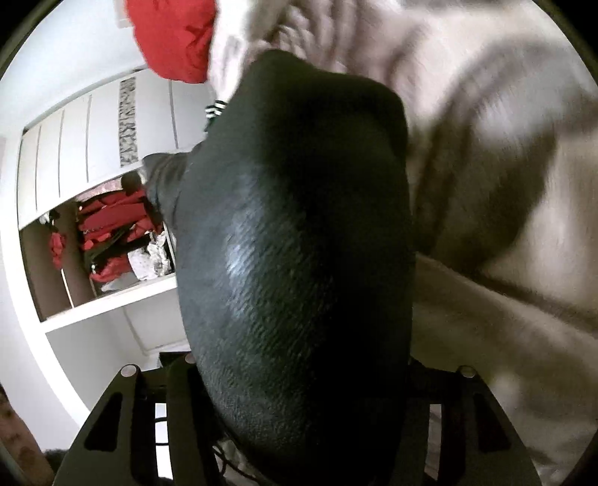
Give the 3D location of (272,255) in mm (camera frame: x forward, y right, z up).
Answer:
(49, -5, -1)

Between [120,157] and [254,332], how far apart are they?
1.60 meters

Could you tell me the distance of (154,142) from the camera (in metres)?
1.12

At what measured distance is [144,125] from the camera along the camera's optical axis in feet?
3.51

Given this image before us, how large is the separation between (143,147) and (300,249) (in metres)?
1.56

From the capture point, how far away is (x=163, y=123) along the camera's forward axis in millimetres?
1122

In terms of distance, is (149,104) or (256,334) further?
(149,104)

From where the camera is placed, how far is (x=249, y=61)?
305mm

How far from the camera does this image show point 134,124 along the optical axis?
3.419 ft

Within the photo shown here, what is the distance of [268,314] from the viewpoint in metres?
0.05

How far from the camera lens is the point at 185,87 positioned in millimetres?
1133

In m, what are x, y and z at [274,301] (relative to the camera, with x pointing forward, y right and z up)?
(0.049, -0.005, -0.011)

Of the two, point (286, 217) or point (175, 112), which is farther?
point (175, 112)

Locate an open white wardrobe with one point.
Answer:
(97, 239)

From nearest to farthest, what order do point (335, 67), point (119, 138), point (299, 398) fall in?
point (299, 398) → point (335, 67) → point (119, 138)

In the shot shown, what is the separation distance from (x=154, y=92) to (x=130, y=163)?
0.54 meters

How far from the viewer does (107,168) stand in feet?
3.31
